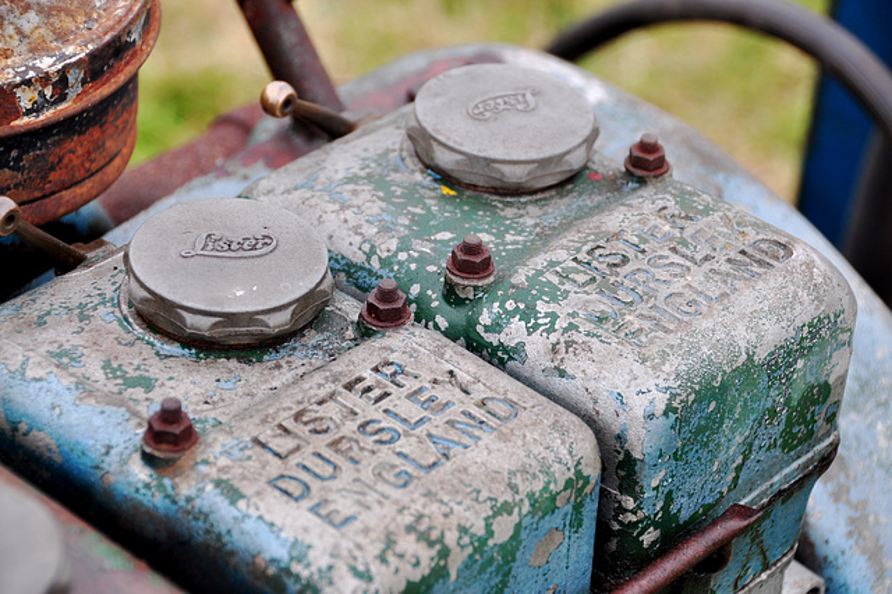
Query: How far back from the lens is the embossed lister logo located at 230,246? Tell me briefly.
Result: 62.9 cm.
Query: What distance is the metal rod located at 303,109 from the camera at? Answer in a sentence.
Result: The metal rod located at 303,109 sits about 79.5 cm away.
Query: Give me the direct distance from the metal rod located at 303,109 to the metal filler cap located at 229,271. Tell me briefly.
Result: Somewhere around 19.5 cm.
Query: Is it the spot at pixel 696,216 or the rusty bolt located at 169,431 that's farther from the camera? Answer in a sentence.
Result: The spot at pixel 696,216 is further.
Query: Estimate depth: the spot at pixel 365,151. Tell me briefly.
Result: 72.7 cm, roughly.
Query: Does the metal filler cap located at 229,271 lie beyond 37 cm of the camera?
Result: Yes
